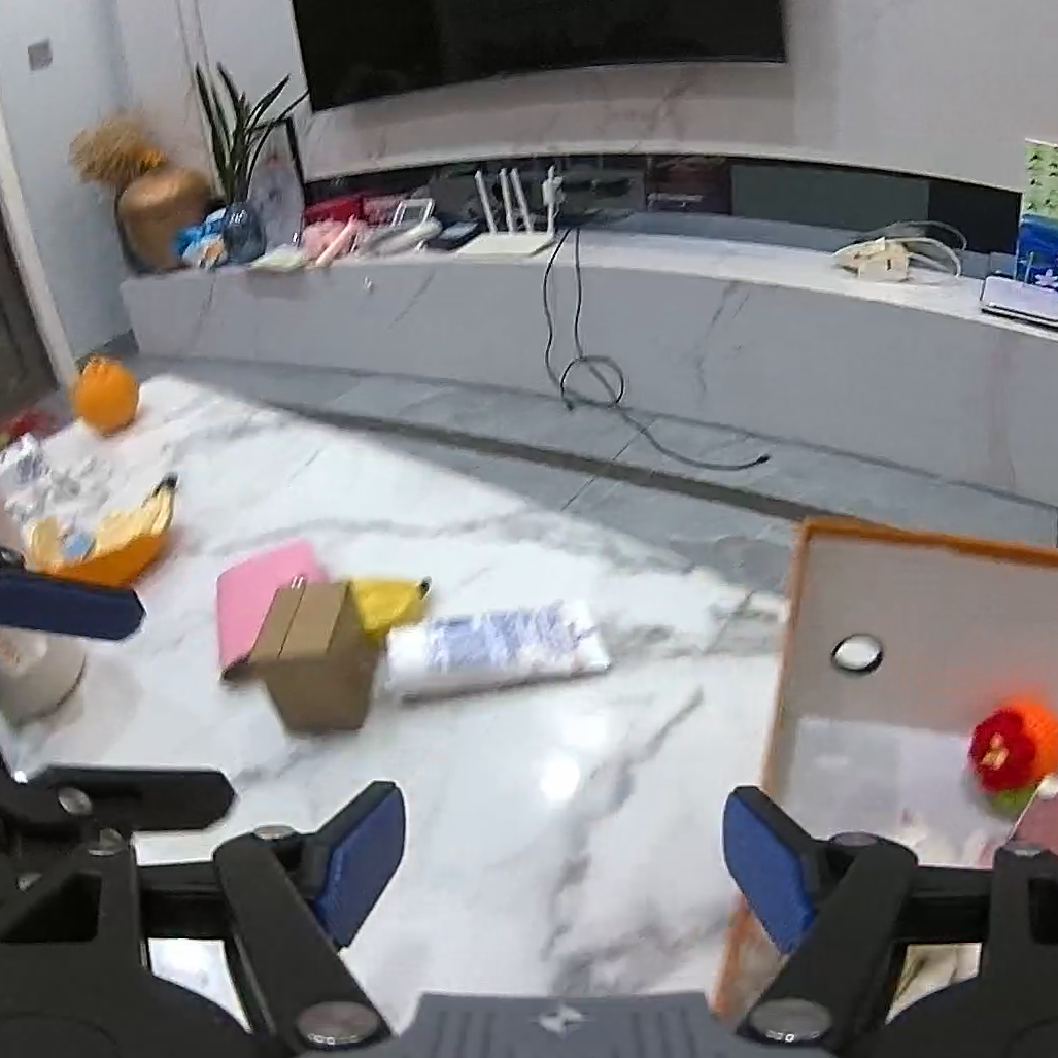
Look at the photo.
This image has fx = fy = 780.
(1) If every pixel's x is replaced by the image width minus x, which side of the white-blue packet at x=499, y=649 does the orange fruit at x=107, y=394 land on, left or right?
Solution: Right
(2) For someone opposite the camera, to bring the red-orange knitted flower at x=1019, y=742 closer to the white-blue packet at x=499, y=649, should I say move it to your left or right?
Solution: Right
(3) To slide the red-orange knitted flower at x=1019, y=742 horizontally in the image until it touches the banana, which way does the red-orange knitted flower at x=1019, y=742 move, left or right?
Solution: Left
(4) If the robot collected items in top-down order as shown in the photo, which of the orange fruit at x=107, y=394 or the red-orange knitted flower at x=1019, y=742 would be collected later?
Solution: The red-orange knitted flower
(5) Turning the picture 90 degrees anticlockwise into portrait, which half would hold the small cardboard box at x=323, y=659, the bottom or top?
Solution: Bottom
(6) Which side edge, right or left, would the orange fruit at x=107, y=394 leave the frame through if it took the shortest horizontal path out?
Solution: Left
